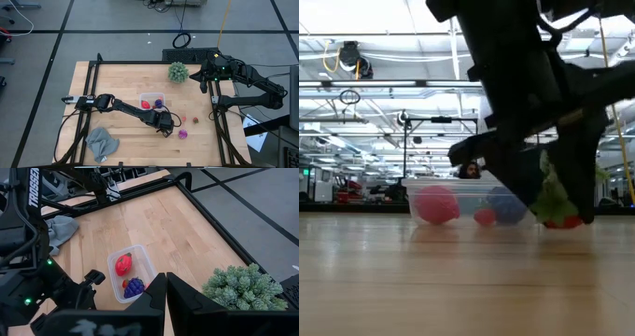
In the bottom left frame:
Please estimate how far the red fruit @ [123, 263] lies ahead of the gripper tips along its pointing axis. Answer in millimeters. 321 mm
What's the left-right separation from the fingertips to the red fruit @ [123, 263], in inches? 3.6 in left
